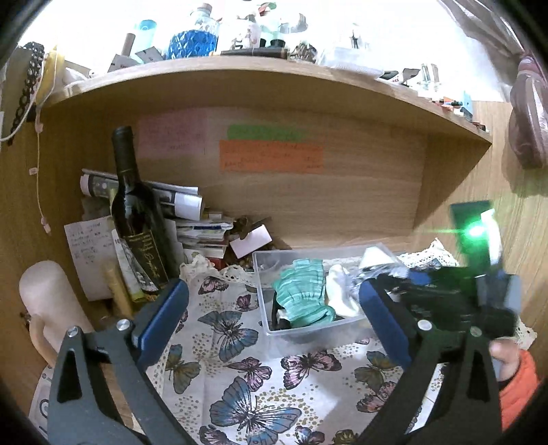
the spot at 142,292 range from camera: 28.3 centimetres
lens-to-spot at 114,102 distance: 20.1 centimetres
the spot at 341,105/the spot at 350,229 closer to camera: The spot at 341,105
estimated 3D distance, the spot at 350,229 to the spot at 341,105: 29.9 centimetres
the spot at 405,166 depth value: 45.3 centimetres
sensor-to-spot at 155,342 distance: 6.4 centimetres
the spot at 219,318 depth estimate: 28.6 centimetres
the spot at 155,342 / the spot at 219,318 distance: 24.6 centimetres
